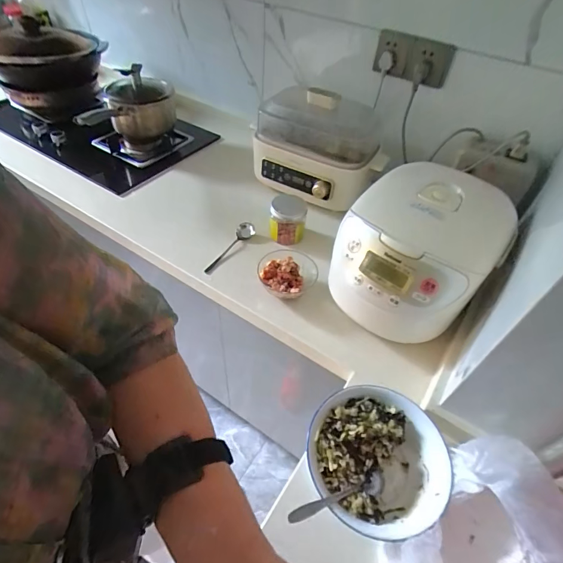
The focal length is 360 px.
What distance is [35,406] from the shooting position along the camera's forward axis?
0.730ft

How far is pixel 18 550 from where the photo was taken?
0.685 ft

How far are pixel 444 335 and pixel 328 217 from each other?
0.40 meters

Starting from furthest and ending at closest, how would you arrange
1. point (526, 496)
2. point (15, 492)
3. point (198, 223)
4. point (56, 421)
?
point (198, 223) → point (526, 496) → point (56, 421) → point (15, 492)

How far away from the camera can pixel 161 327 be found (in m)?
0.33

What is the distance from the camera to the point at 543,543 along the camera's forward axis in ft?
1.26

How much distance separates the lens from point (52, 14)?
61.35 inches

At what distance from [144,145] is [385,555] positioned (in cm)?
113.3

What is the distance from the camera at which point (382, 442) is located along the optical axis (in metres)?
0.53

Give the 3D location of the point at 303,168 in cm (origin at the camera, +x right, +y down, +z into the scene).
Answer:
(5.3, -27.3, 88.2)

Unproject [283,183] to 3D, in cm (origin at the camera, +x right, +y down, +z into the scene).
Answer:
(0.5, -25.1, 93.6)

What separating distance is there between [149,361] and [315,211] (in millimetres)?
693

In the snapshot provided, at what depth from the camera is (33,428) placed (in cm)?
22.2

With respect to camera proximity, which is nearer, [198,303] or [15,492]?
[15,492]

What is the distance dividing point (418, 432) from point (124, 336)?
18.06 inches

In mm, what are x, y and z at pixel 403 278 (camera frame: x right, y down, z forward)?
(192, -4, 576)

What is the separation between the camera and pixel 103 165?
1.17 m

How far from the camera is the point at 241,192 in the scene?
1001 mm

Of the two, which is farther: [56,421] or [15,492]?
[56,421]

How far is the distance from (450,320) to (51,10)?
6.521 feet

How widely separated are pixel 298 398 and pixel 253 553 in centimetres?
125.2

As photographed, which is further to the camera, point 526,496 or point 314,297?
point 314,297

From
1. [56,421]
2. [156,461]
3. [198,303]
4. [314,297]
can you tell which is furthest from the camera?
[198,303]
